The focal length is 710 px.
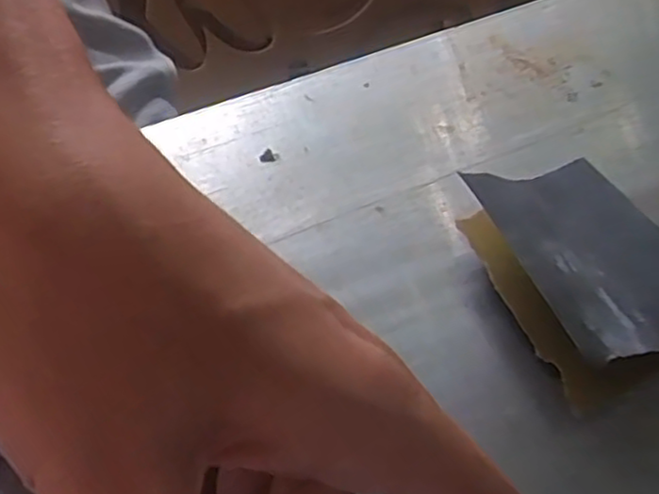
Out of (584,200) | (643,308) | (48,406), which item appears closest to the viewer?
(48,406)

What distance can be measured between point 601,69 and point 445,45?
0.059 m

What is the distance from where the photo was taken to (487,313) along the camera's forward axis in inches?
8.19

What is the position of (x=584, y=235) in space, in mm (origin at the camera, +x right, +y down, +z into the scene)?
(74, -3, 205)

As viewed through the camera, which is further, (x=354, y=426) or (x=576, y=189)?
(x=576, y=189)

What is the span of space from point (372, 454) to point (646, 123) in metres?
0.173

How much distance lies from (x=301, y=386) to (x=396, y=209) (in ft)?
0.402

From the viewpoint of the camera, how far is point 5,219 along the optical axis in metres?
0.111

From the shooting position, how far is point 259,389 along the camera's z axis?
11.9 cm

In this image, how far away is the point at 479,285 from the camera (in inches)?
8.24

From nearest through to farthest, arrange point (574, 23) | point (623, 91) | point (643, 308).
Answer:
point (643, 308) → point (623, 91) → point (574, 23)

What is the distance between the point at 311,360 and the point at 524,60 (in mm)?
188

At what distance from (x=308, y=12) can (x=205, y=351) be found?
0.874m

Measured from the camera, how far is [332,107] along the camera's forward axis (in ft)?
0.873

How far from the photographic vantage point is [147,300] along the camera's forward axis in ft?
0.376

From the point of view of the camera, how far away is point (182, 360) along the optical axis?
0.380ft

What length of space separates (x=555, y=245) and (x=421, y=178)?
57mm

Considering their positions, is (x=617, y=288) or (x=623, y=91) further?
(x=623, y=91)

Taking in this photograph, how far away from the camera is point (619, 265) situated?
199mm

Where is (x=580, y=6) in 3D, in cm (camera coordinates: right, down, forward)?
(9.9, -9.5, 27.9)

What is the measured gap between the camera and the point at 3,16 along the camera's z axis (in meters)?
0.126

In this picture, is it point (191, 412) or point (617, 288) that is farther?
point (617, 288)

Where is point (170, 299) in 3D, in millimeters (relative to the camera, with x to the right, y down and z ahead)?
(-26, 8, 116)
